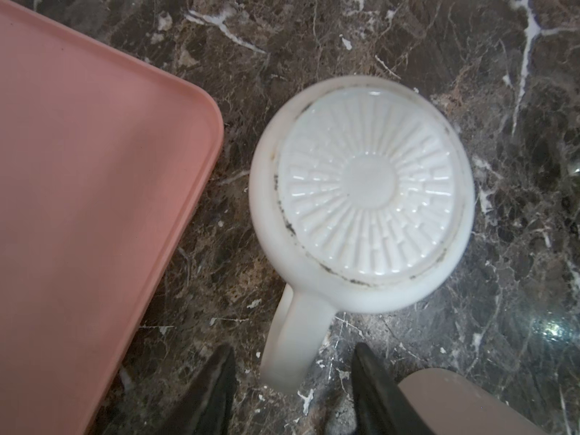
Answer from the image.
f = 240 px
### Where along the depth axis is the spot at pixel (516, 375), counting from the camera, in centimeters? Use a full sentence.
The camera sees the spot at pixel (516, 375) at a depth of 16.8 cm.

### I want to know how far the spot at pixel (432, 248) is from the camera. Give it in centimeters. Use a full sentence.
The depth at the spot at pixel (432, 248) is 8.6 cm.

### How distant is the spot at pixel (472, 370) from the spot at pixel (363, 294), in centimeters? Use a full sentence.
As the crow flies, the spot at pixel (363, 294) to the spot at pixel (472, 370) is 15.2 cm.

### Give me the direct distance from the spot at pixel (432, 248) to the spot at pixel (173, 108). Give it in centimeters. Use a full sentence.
A straight line from the spot at pixel (432, 248) to the spot at pixel (173, 108) would be 18.5 cm long.

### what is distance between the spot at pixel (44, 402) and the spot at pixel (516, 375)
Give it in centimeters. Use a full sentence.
A straight line from the spot at pixel (44, 402) to the spot at pixel (516, 375) would be 30.7 cm long.

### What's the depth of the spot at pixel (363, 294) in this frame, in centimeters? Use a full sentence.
From where the picture was taken, the spot at pixel (363, 294) is about 8.2 cm away.

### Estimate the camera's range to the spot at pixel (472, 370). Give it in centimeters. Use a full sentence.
The estimated depth of the spot at pixel (472, 370) from the camera is 16.7 cm.

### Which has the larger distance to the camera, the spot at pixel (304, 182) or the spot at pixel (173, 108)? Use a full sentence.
Of the spot at pixel (304, 182) and the spot at pixel (173, 108), the camera is farther from the spot at pixel (173, 108).

